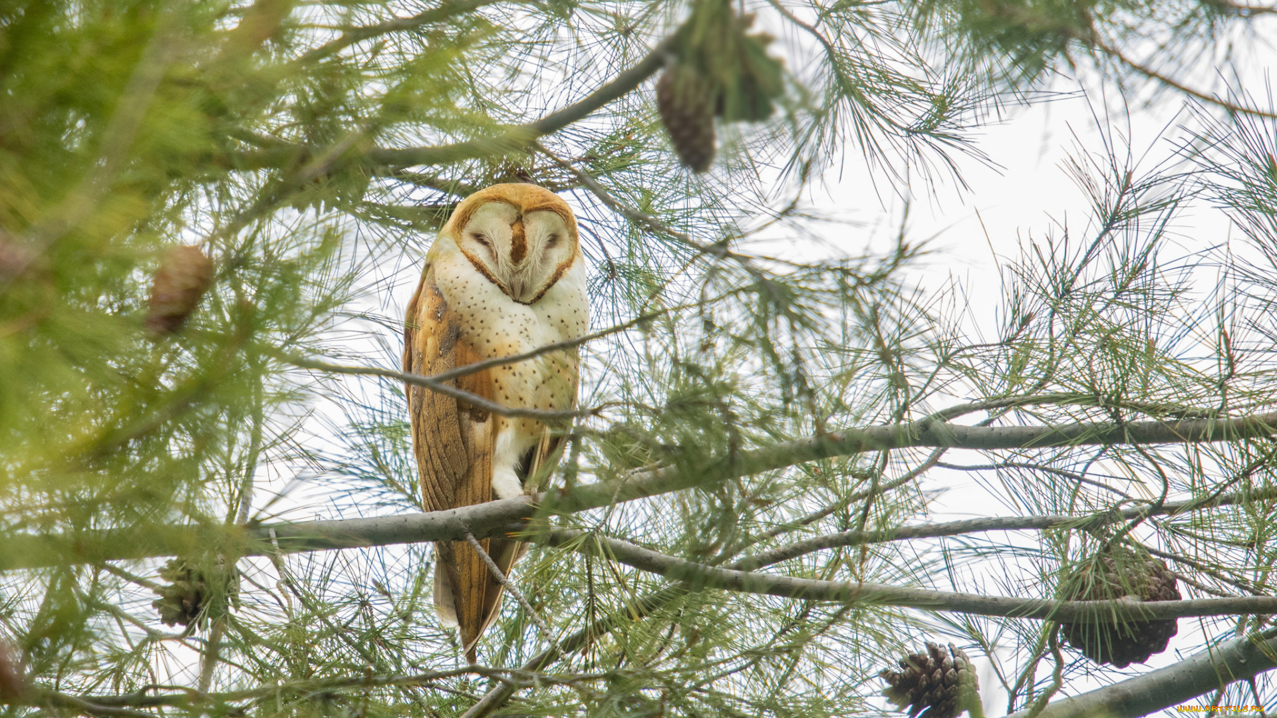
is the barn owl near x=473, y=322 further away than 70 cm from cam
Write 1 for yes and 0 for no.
1
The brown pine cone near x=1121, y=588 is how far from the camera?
approx. 76.2 cm
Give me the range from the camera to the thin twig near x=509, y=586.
approx. 72.3 cm
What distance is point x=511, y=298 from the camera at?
approx. 98.6 cm
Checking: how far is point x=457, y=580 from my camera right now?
approx. 95.7 cm
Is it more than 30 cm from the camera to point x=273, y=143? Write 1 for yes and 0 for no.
1
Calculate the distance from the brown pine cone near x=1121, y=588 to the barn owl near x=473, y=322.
approx. 49.9 cm
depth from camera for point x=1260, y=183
approx. 73.8 cm
